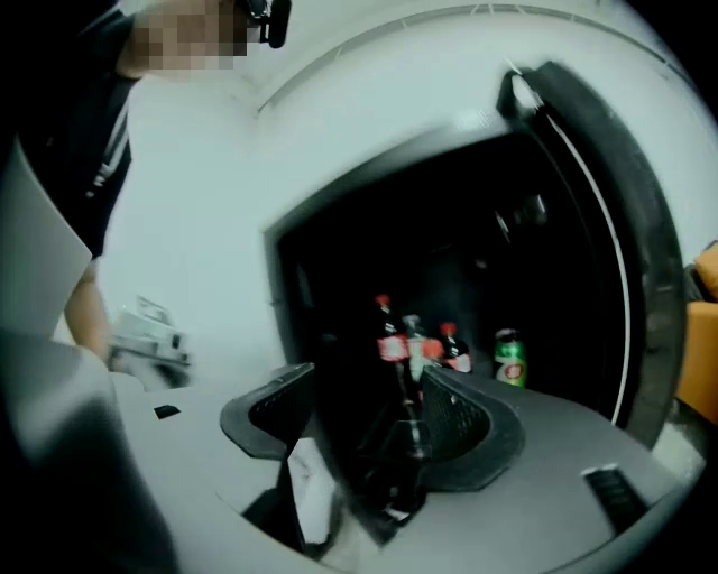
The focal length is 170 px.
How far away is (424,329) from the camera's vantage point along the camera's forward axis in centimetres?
35.5

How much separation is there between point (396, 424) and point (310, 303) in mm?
320

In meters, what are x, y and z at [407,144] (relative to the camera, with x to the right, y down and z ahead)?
(0.045, -0.139, 0.136)

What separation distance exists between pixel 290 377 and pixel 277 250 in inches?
7.43

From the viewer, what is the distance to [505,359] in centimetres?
21.5

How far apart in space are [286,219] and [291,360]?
18.5 centimetres

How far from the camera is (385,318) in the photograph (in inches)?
13.17

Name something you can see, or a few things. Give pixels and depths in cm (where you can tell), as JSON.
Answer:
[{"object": "fridge door", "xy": [640, 258]}, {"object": "bottles", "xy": [413, 342], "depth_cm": 33.4}]

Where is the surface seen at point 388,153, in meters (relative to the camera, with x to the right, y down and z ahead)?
(0.027, -0.133, 0.145)

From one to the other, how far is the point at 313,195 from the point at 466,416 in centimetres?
23.5

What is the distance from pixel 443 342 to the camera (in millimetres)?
297

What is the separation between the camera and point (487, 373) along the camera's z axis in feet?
0.848

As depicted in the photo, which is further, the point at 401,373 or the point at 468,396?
the point at 401,373

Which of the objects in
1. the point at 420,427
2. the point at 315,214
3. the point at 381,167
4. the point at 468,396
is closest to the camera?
the point at 468,396

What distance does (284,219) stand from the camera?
0.680 ft

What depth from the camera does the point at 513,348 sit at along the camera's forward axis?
0.685 feet

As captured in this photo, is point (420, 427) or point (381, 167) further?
point (420, 427)

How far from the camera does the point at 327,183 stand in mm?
180
